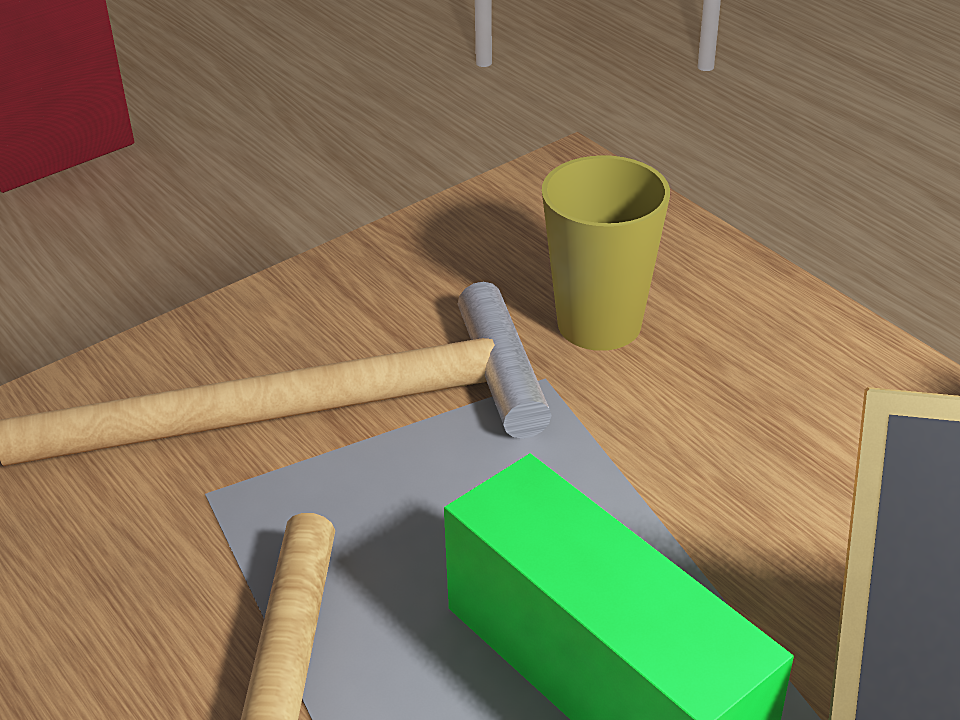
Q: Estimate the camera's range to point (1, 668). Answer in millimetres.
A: Somewhere near 660 millimetres.
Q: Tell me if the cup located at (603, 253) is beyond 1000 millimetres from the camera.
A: nope
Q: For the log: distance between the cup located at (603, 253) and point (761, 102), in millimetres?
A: ~1629 millimetres
